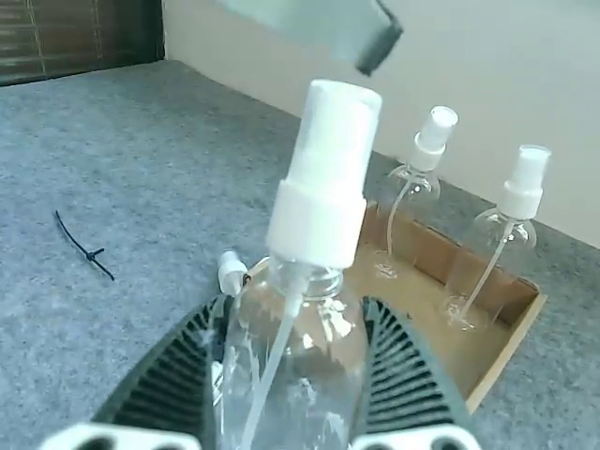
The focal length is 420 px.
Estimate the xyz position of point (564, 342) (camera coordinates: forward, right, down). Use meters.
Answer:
(0.321, 0.193, 0.089)

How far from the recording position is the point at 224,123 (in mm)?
557

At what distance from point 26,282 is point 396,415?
1.030 ft

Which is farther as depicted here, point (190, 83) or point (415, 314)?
point (190, 83)

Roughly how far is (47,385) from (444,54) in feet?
1.472

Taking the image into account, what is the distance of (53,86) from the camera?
588 millimetres

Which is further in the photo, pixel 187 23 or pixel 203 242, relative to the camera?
pixel 187 23

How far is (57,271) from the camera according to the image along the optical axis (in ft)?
1.041

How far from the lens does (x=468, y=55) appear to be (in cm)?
43.2

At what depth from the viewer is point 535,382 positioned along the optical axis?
28.8 centimetres

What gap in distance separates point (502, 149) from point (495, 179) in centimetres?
3.4

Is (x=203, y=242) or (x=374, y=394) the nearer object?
(x=374, y=394)

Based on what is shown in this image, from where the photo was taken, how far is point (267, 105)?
2.039 feet

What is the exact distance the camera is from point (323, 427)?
0.111 meters

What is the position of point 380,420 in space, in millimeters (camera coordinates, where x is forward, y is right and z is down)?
(82, 14, 38)

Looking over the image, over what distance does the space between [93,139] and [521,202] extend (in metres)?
0.446

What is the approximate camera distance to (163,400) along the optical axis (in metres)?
0.083

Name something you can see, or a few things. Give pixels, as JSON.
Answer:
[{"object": "small black cable tie", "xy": [88, 255]}, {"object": "clear bottle", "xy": [301, 367]}]
